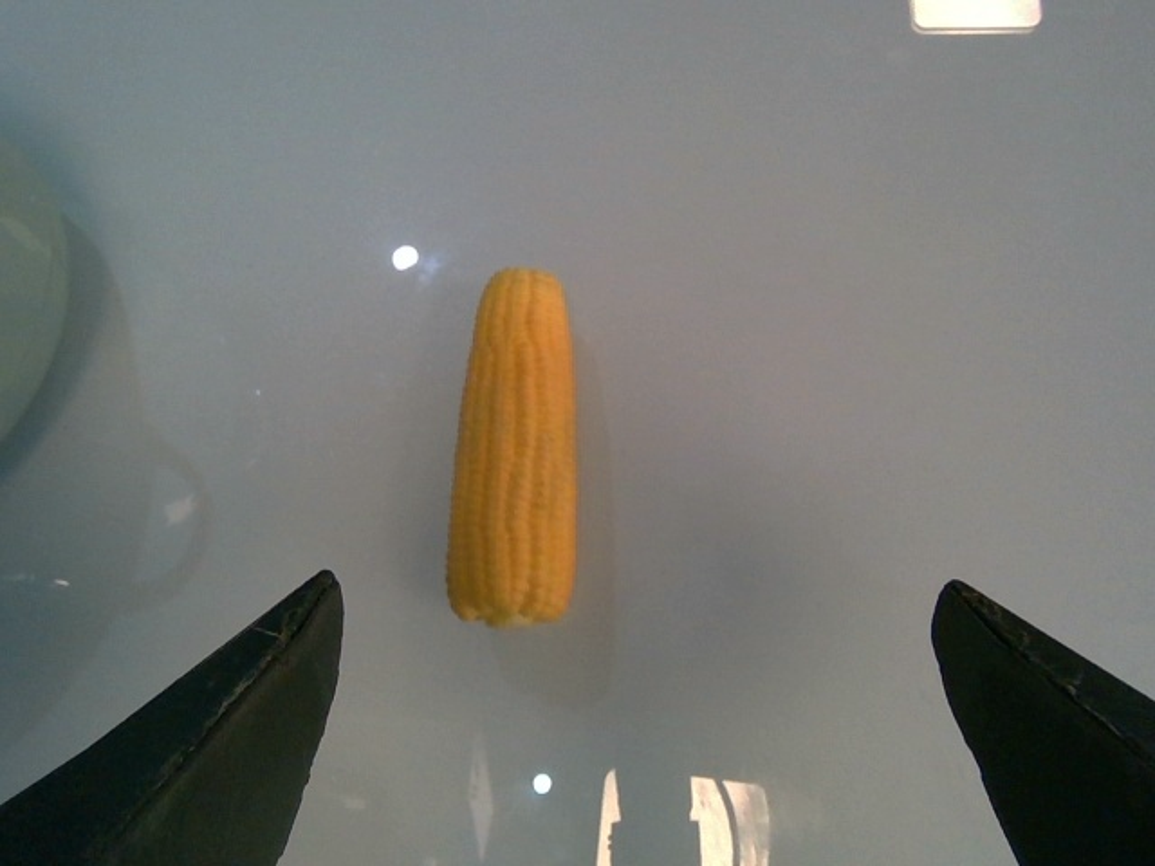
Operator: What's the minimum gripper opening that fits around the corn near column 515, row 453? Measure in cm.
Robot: 4.7 cm
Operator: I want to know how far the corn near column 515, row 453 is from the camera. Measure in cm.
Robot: It's 27.0 cm away.
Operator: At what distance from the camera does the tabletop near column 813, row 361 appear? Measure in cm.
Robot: It's 33.9 cm away.
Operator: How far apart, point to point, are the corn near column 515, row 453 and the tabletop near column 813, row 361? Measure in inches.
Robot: I'd say 6.2 in.
